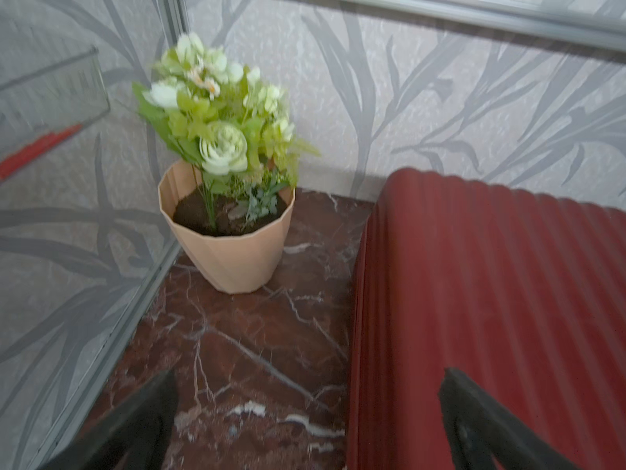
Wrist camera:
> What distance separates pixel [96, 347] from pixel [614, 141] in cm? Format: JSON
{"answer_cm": 102.0}
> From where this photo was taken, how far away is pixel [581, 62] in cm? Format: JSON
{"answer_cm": 44.5}
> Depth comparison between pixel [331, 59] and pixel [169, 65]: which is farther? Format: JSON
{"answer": "pixel [331, 59]"}
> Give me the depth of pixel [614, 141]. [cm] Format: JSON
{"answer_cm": 52.6}
